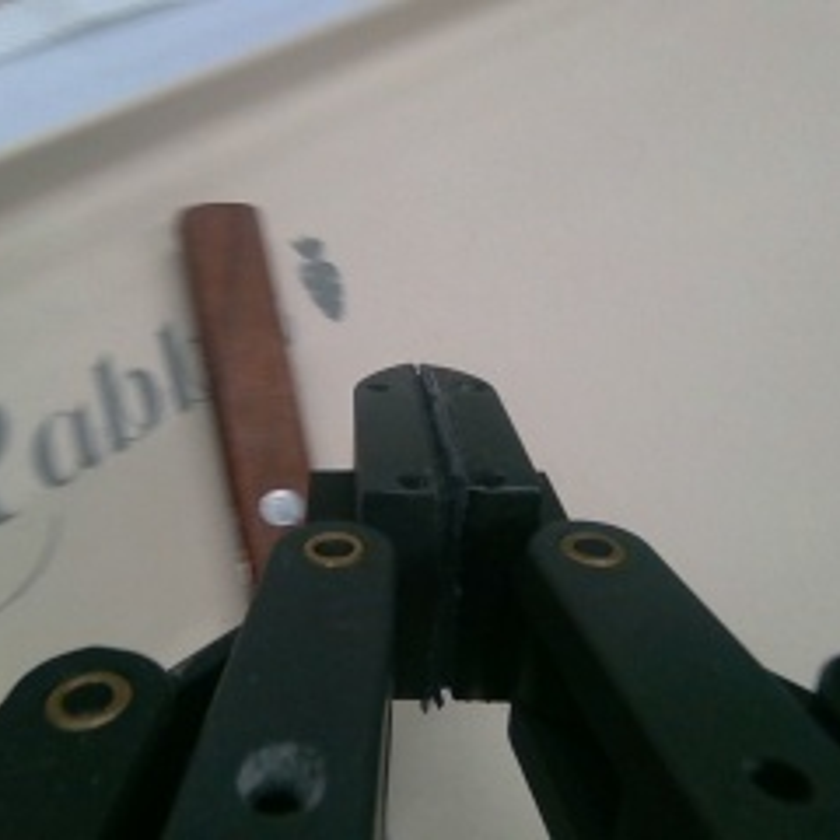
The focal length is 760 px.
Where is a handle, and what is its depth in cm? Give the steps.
Position in the image: (243, 351)
Endpoints: (212, 397), (291, 380)
Apparent size = √((291 - 212)² + (397 - 380)²) = 81 px
Physical size ≈ 1.4 cm
Depth = focal length · physical size / apparent size = 760 · 1.4 / 81 = 13.1 cm
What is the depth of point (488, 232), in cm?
17.2
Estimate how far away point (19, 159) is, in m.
0.139
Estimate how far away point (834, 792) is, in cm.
4.7
